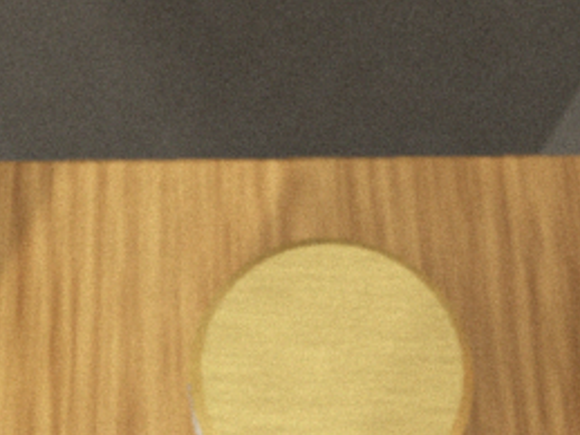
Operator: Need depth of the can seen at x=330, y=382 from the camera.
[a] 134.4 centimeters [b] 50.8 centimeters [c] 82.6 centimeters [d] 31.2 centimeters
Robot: d
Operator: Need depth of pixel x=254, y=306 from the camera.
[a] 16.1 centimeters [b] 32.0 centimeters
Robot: b
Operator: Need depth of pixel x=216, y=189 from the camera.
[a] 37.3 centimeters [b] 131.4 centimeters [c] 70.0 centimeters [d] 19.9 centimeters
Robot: a
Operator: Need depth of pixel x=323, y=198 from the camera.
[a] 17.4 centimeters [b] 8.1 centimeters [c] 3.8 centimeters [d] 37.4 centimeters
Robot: d
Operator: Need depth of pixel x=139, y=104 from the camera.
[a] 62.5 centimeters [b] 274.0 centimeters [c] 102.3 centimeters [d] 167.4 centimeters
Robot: c
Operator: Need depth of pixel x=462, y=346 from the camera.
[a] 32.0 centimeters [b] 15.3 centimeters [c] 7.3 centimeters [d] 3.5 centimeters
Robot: a
